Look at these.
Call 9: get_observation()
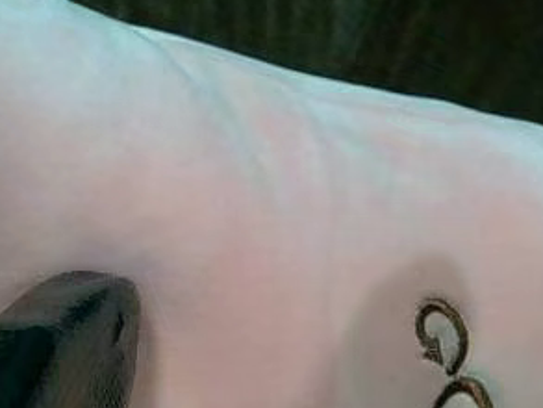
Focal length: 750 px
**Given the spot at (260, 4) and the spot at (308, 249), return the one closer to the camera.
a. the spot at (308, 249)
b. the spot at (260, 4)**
a

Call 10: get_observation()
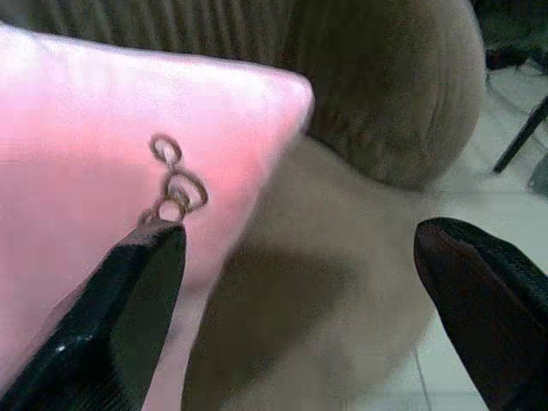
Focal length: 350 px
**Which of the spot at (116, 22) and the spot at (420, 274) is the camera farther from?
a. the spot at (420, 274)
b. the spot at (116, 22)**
b

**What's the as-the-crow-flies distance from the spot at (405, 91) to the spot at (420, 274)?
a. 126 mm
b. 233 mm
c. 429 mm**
c

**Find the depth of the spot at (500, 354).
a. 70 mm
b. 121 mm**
a

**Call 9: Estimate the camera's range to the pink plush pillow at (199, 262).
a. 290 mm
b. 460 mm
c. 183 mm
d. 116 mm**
d

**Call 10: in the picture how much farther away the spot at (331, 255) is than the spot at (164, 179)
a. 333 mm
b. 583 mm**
a

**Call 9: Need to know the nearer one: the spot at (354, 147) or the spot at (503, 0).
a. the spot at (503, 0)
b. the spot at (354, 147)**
b

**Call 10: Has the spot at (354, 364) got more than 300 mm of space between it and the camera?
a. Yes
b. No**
a

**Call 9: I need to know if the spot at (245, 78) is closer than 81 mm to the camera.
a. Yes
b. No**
b

